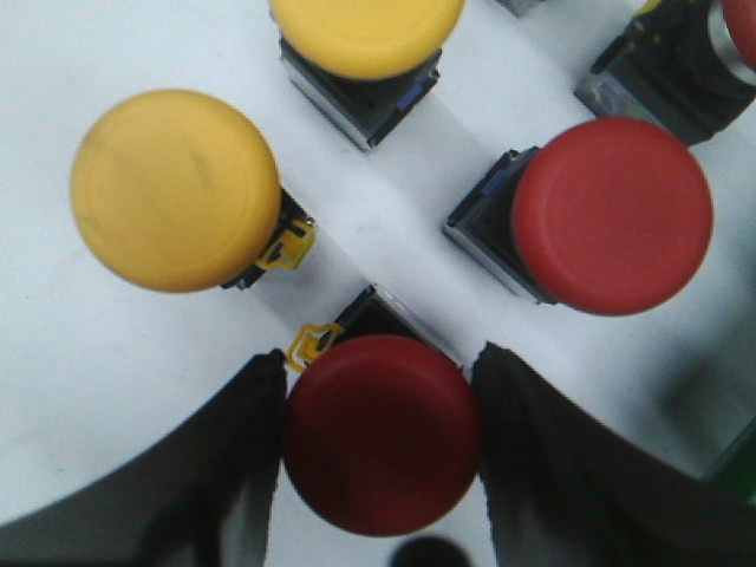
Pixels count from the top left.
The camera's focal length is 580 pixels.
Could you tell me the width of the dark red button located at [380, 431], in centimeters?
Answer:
around 4 cm
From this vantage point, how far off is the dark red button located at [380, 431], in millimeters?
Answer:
around 109 mm
